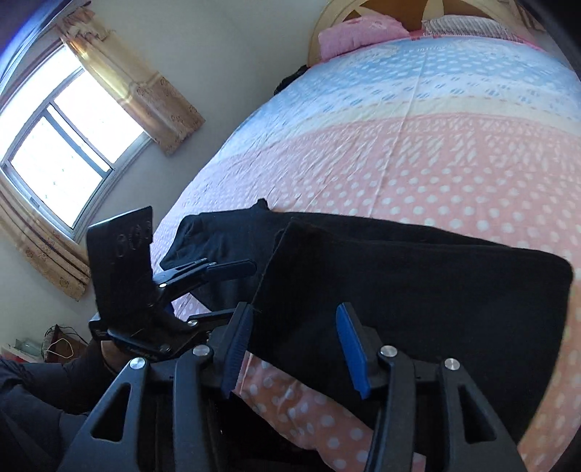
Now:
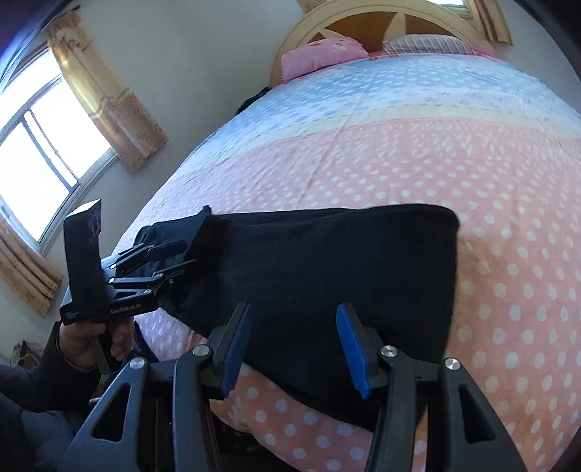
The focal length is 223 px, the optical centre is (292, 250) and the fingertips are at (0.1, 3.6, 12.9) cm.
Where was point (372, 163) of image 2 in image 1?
[452, 167]
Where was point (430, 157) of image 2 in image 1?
[511, 169]
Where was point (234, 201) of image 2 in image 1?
[293, 194]
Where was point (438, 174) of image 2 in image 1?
[522, 192]
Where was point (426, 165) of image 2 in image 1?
[509, 179]
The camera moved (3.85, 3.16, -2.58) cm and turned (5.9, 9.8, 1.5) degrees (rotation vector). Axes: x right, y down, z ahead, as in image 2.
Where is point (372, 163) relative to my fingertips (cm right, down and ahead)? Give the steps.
Same point in image 1: (452, 167)
Lens distortion: too large to triangulate
Depth by eye ≈ 24.1 cm
Right of the camera ≈ 9.6 cm
Down from the camera ≈ -10.3 cm
Offset = (right, down, depth) - fingertips = (9.6, -10.3, 24.1) - (0.1, 3.6, 12.9) = (9.5, -13.9, 11.2) cm
Would closing now pinch that exact spot? no
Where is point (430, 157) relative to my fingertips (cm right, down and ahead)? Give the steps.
Same point in image 1: (511, 169)
Lens distortion: too large to triangulate
Depth by eye ≈ 20.0 cm
Right of the camera ≈ 15.5 cm
Down from the camera ≈ -10.4 cm
Offset = (right, down, depth) - fingertips = (15.5, -10.4, 20.0) - (0.1, 3.6, 12.9) = (15.4, -14.0, 7.1) cm
Would closing now pinch that exact spot? no
